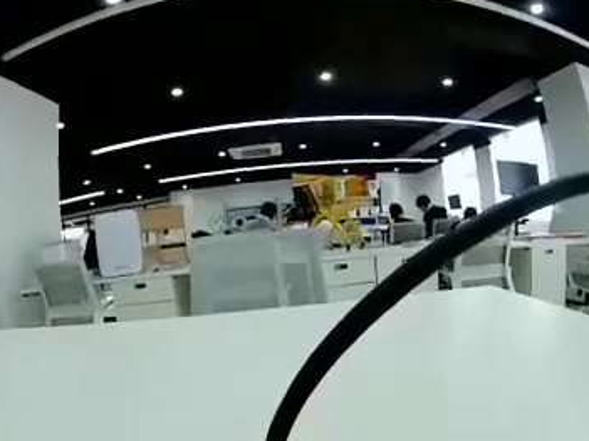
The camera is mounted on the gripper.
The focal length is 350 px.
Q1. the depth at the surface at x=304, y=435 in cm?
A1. 22.6 centimetres

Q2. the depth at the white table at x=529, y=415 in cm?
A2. 20.1 centimetres

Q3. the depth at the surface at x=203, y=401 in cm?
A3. 29.1 centimetres

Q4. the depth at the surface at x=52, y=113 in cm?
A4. 275.9 centimetres

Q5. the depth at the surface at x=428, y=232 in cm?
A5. 411.2 centimetres

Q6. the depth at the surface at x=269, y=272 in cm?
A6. 118.9 centimetres

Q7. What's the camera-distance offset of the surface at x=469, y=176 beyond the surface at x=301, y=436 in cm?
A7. 526.9 centimetres

